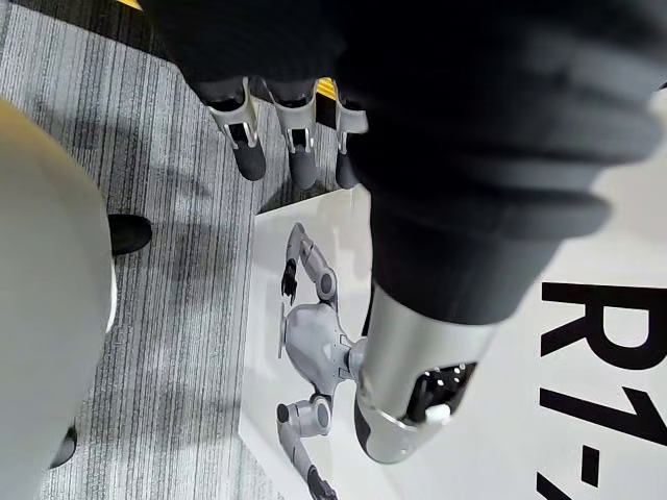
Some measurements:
From the look of it, the spot at pixel 220,196 is 59.9 cm from the camera.
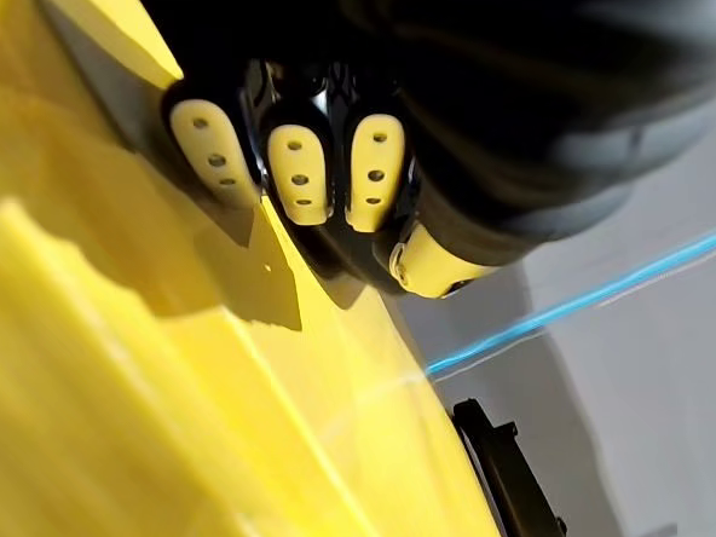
From the look of it, the spot at pixel 226,338 is 7.5 cm from the camera.
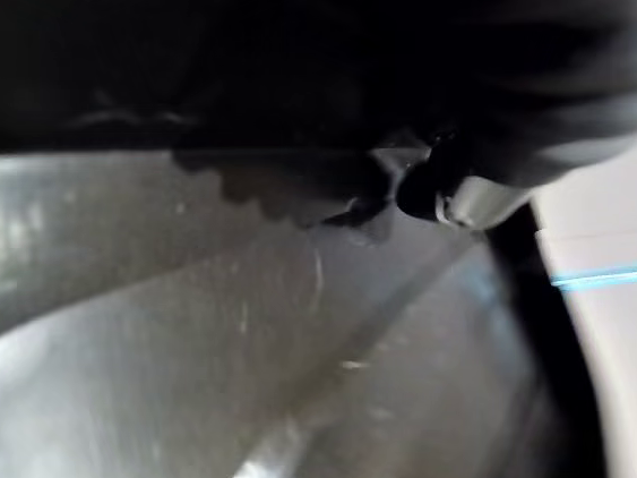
From the look of it, the spot at pixel 490,410 is 13.6 cm from the camera.
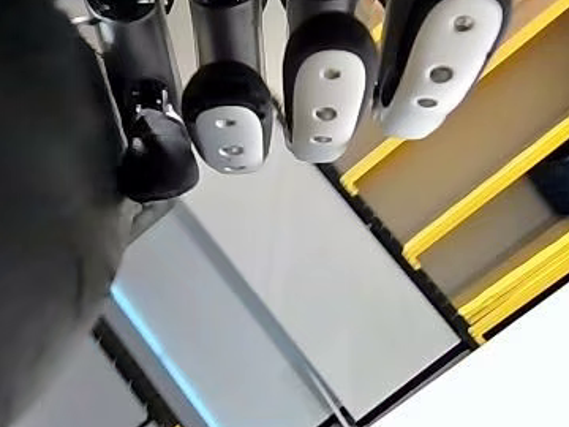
From the look of it, the spot at pixel 29,87 is 6.1 cm from the camera.
